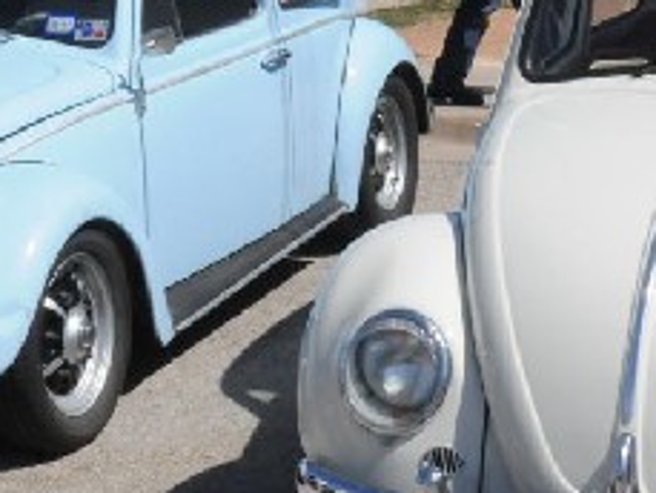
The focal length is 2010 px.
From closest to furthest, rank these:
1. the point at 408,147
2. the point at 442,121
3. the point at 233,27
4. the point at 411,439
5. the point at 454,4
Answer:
the point at 411,439, the point at 233,27, the point at 408,147, the point at 442,121, the point at 454,4

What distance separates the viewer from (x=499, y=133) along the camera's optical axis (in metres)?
5.42

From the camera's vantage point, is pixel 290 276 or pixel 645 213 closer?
pixel 645 213

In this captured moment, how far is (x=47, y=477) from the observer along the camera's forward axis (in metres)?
5.72

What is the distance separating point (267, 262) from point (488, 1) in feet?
13.3

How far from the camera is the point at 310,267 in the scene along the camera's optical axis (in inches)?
317

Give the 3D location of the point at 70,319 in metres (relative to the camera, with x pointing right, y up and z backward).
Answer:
(-0.76, -0.21, -5.88)

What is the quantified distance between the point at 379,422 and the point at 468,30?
21.2 feet

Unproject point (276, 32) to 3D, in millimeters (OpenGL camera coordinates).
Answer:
(-190, 788, -7382)

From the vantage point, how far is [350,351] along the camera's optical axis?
4691 millimetres

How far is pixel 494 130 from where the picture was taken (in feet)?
17.9

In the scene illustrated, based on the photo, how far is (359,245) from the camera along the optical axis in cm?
508

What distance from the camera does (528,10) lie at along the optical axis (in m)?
5.95

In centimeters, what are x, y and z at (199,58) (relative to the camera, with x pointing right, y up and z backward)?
(-44, 64, -684)

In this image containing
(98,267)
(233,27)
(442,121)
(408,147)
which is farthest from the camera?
(442,121)

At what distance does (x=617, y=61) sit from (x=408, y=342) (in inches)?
59.5

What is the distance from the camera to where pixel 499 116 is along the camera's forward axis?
559 centimetres

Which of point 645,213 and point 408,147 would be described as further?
point 408,147

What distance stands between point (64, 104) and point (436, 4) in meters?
11.2

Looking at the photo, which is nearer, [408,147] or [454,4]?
[408,147]

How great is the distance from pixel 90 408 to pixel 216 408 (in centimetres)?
55

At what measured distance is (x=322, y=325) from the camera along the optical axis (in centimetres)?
484

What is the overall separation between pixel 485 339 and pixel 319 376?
417 millimetres
